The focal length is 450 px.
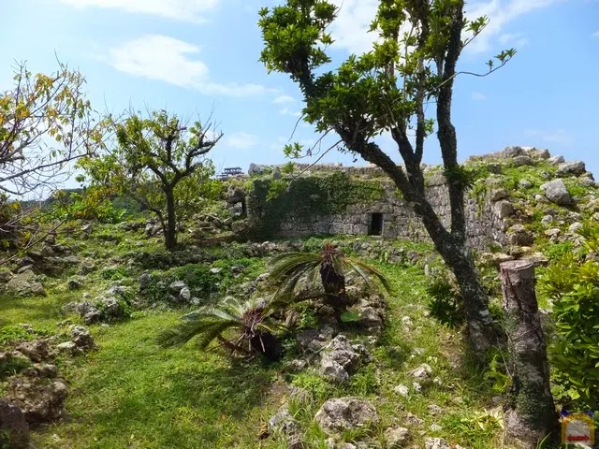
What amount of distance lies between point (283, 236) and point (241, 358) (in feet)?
32.6

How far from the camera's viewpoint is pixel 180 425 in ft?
16.3

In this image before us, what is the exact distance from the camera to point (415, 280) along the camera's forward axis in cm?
935

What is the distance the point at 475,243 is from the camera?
10789 millimetres

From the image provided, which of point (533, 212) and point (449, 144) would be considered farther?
point (533, 212)

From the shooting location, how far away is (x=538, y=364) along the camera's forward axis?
13.2 ft

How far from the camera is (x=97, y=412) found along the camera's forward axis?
5.34m

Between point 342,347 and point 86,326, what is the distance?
5049mm

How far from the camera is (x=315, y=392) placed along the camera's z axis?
5.03 metres

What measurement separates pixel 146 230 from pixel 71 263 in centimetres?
375

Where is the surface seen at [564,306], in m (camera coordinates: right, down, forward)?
(2.07, 0.64, 3.51)

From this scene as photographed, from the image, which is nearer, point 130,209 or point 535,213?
point 535,213

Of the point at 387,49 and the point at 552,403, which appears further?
the point at 387,49

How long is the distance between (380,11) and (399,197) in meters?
8.50

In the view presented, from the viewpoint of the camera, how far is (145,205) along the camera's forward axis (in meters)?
13.5

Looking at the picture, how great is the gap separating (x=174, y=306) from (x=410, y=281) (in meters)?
4.90

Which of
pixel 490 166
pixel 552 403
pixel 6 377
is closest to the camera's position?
pixel 552 403

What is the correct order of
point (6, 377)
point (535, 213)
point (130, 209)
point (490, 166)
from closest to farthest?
1. point (6, 377)
2. point (535, 213)
3. point (490, 166)
4. point (130, 209)

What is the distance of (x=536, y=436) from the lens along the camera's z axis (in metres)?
3.95

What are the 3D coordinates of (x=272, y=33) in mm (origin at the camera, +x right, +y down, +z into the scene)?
(-337, -2419, 5691)

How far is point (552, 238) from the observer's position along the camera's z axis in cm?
835

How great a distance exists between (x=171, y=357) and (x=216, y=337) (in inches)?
28.2

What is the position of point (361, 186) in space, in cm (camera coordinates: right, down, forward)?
(214, -130, 1545)
